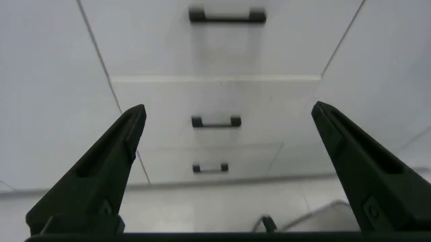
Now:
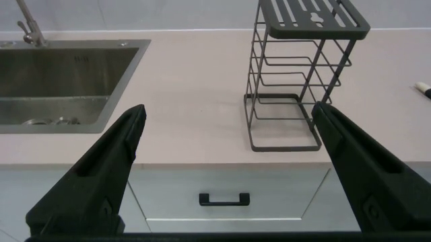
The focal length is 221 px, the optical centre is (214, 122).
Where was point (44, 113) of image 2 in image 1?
out of view
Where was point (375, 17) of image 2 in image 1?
out of view
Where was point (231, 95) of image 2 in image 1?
out of view
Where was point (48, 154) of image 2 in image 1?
out of view
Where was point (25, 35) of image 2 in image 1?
out of view
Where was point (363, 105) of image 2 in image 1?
out of view
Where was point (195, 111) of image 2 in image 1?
out of view
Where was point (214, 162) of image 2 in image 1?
out of view
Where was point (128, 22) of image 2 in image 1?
out of view
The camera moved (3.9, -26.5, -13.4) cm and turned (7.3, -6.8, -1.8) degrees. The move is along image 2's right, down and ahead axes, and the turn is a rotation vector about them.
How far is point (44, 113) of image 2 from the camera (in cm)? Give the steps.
Match in image 1: out of view, so can't triangulate
Depth ≈ 71.3 cm
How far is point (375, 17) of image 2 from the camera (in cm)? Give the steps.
Match in image 1: out of view, so can't triangulate
Depth ≈ 78.4 cm
